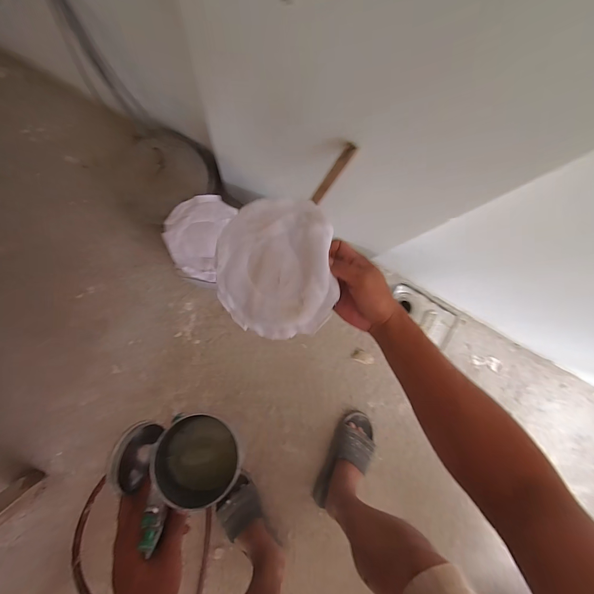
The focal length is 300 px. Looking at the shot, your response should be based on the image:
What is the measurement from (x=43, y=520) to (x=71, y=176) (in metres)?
0.902

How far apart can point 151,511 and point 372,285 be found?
341 millimetres

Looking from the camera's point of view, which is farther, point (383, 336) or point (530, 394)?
point (530, 394)

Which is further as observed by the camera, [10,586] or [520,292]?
[520,292]

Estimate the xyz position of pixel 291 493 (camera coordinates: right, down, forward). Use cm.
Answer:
(-1.7, 58.2, 89.0)

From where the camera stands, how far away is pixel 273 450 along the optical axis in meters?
0.884

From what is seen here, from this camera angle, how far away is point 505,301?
1.191 m

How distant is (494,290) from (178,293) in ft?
3.884

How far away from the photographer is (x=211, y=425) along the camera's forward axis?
0.289m

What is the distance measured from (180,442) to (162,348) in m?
0.634

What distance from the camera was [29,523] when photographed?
2.553 feet

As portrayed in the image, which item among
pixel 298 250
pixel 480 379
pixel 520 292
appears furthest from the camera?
pixel 520 292

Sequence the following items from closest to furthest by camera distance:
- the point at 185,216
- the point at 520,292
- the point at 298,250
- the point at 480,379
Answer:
the point at 298,250 → the point at 185,216 → the point at 480,379 → the point at 520,292

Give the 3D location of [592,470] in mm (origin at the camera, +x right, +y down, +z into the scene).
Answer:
(973, 572, 990)

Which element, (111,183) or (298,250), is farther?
(111,183)

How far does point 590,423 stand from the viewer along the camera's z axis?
99.2 cm

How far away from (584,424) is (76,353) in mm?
1594

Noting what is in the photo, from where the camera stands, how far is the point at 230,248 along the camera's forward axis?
385mm

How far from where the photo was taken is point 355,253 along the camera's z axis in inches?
15.77

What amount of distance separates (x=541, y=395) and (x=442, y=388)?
0.910 metres

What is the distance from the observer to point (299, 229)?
37.0 centimetres

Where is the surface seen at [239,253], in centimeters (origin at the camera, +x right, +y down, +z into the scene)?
(-7.3, -5.6, 38.6)

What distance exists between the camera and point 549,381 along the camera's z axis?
98.6 cm
